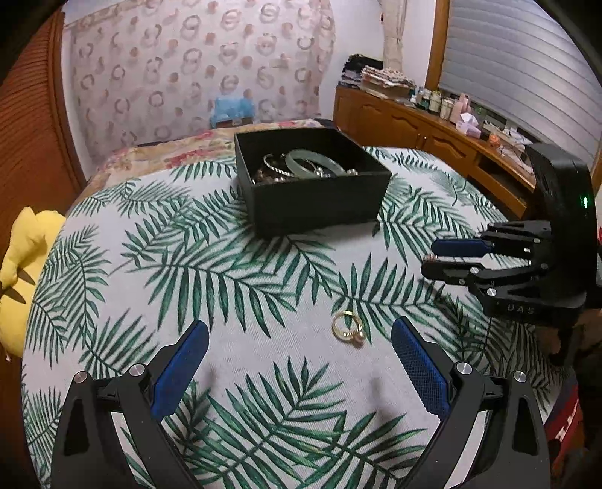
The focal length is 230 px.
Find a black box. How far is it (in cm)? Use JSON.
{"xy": [312, 192], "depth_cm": 17.9}
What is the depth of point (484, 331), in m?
0.15
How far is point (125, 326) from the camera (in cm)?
13.3
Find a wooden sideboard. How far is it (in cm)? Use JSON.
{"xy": [433, 132], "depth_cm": 108.1}
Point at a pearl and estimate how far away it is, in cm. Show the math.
Position in the image: (348, 328)
Endpoints: (332, 320), (365, 334)
Span in pixels = √((365 - 332)² + (334 - 320)²) = 36 px
True span ≈ 2.5 cm
Distance = focal length · true span / span in pixels = 230 · 2.5 / 36 = 16.0 cm
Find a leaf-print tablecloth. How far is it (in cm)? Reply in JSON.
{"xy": [233, 286], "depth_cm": 16.8}
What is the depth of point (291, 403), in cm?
11.7
